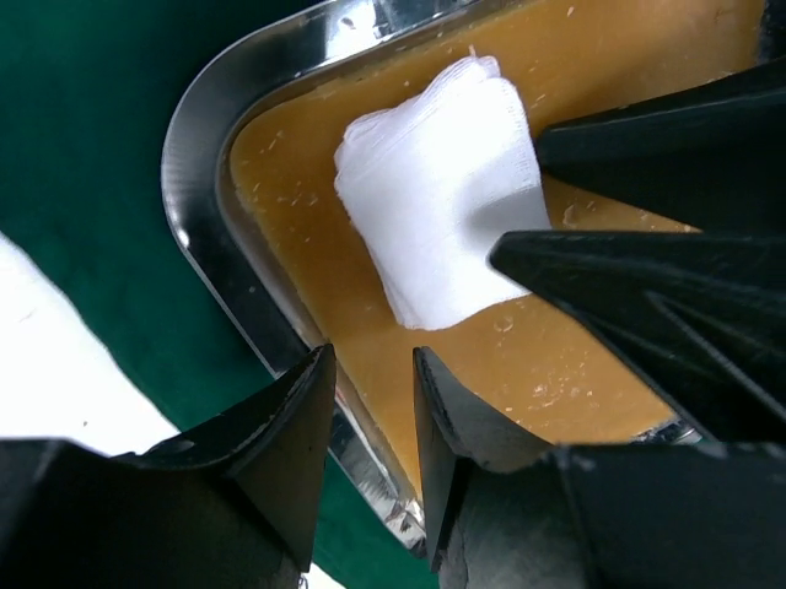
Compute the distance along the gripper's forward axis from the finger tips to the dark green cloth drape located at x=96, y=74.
The dark green cloth drape located at x=96, y=74 is 0.016 m ahead.

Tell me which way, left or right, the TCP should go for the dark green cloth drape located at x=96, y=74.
Left, I think.

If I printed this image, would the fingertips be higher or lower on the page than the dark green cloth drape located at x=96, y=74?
The fingertips are lower in the image.

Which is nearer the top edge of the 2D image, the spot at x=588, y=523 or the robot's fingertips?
The robot's fingertips are nearer the top of the 2D image than the spot at x=588, y=523.

